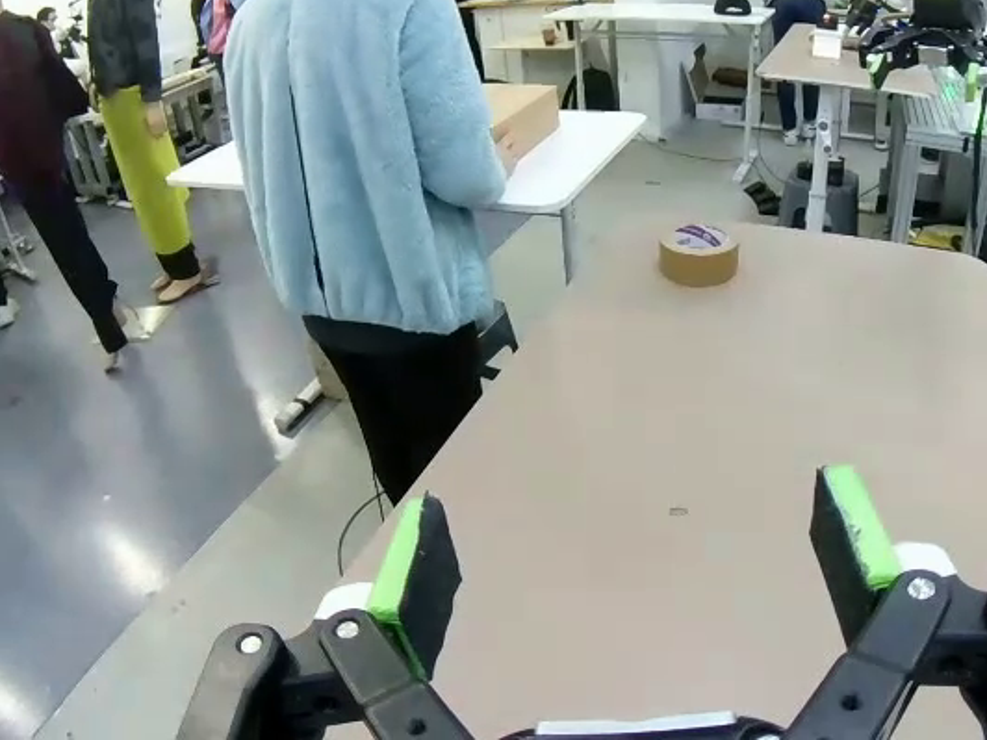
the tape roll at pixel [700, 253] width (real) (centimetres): 10.6
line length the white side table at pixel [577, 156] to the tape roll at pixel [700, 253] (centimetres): 59.0
